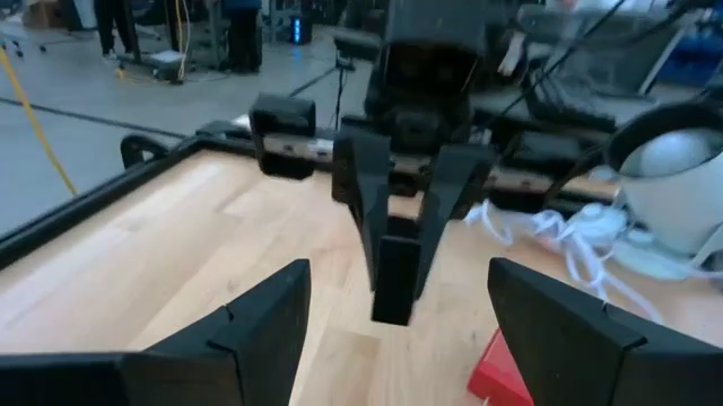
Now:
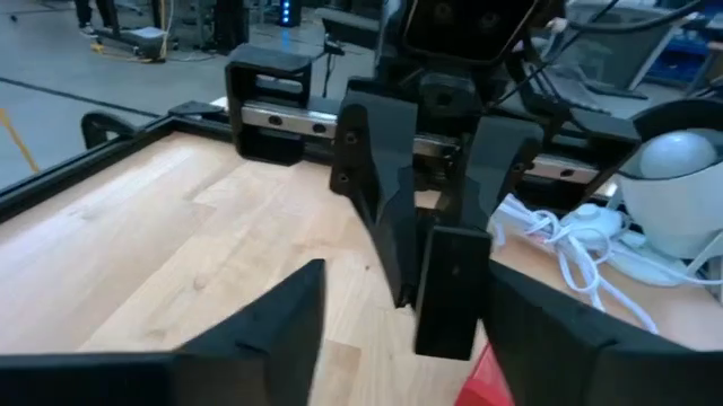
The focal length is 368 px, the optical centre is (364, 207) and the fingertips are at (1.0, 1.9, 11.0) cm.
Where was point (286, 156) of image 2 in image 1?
[299, 173]
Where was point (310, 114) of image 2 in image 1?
[315, 141]
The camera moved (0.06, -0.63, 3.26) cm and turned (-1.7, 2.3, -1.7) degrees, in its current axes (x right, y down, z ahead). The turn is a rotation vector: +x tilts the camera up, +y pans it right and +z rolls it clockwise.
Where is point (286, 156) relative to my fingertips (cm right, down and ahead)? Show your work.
Match in image 1: (299, 173)
Lens distortion: small
Corrected for the turn = (299, 173) rotated by (1.7, -2.3, 1.7) degrees = (285, 159)
Parallax in y = 159 - 156 = 3 px, too small to triangulate
Estimated depth ≈ 18.8 cm
Right of the camera = (x - centre x) × depth / focal length = (286 - 364) × 18.8 / 368 = -4.0 cm
Down from the camera = (y - centre y) × depth / focal length = (156 - 207) × 18.8 / 368 = -2.6 cm
Offset = (right, down, depth) - fingertips = (-4.0, -2.6, 18.8) - (1.0, 1.9, 11.0) = (-5.0, -4.5, 7.8) cm
Would the fingertips close on that exact spot? no
